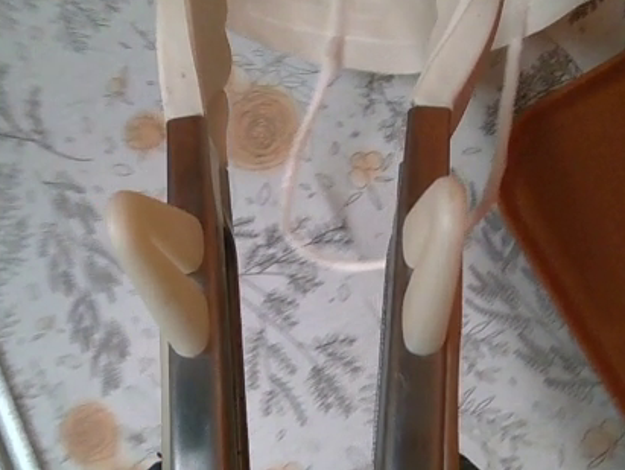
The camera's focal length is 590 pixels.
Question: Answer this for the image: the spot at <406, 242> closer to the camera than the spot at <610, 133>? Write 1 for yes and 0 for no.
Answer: 1

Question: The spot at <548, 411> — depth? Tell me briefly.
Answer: 22.9cm.

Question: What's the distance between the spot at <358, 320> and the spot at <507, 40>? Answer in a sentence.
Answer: That's roughly 12.8cm.

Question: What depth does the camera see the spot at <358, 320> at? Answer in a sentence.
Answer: The depth is 24.9cm.

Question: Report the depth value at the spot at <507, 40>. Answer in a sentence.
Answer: Its depth is about 24.7cm.

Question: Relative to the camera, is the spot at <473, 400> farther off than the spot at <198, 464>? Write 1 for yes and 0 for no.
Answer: 1

